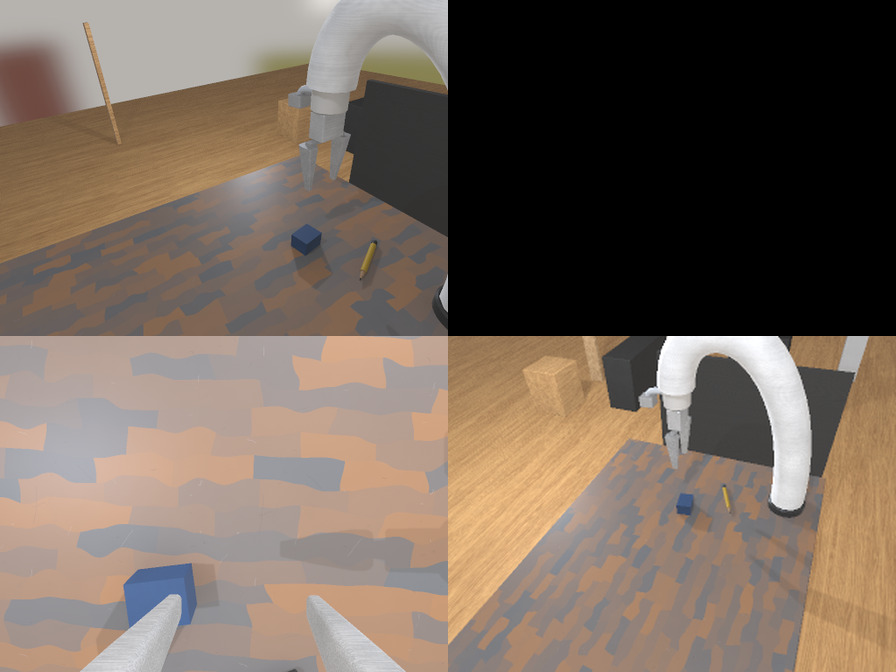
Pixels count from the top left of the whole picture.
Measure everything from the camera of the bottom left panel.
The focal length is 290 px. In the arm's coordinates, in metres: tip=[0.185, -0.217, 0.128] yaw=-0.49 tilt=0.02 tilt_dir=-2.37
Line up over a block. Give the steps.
Block: pixel (158, 588)
Going straight down, the gripper lands at: (244, 546)
Offset right in the picture ≈ -0.063 m
Offset up in the picture ≈ -0.024 m
Picture right, in the arm's axes = (cos(yaw), sin(yaw)) = (cos(-0.49), sin(-0.49)) = (0.882, -0.471)
Picture up, in the arm's axes = (-sin(yaw), cos(yaw)) = (0.471, 0.882)
Move = offset right × picture right + offset up × picture up = -0.063 × (0.882, -0.471) + (-0.024) × (0.471, 0.882) = (-0.067, 0.009) m
Goal = tip + move = (0.185, -0.217) + (-0.067, 0.009) = (0.118, -0.208) m
Length of the move = √((-0.067)² + 0.009²) = 0.068 m
Lined up before the move (within 0.02 m)? 0.068 ≥ 0.02, so no
